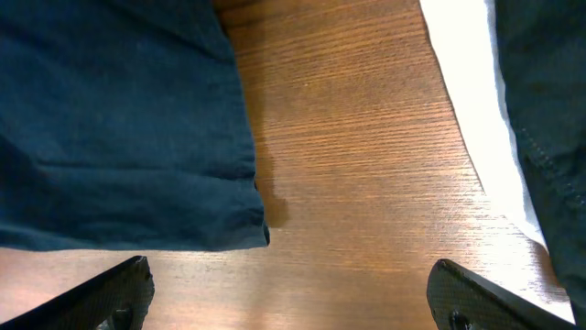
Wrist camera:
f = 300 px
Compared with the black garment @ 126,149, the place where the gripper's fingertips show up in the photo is lower.
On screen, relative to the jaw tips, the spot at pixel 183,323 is lower.
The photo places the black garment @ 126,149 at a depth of 22.4 cm.
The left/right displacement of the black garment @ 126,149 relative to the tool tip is 12.5 cm left.
